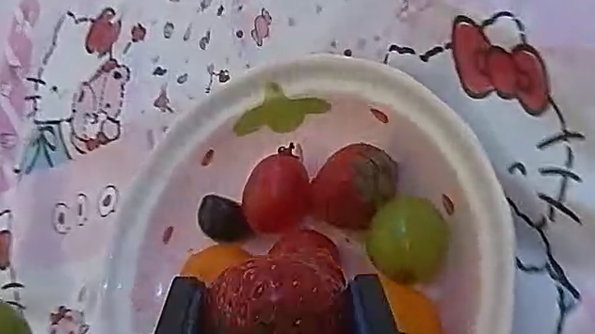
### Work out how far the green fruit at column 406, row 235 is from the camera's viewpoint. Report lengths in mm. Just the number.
202

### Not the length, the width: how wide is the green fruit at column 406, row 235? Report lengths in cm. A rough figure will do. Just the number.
3

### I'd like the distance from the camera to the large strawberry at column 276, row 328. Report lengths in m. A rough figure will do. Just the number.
0.11

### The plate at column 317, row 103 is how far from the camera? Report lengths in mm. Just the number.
259

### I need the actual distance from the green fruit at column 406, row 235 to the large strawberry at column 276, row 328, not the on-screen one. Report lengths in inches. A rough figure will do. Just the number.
4

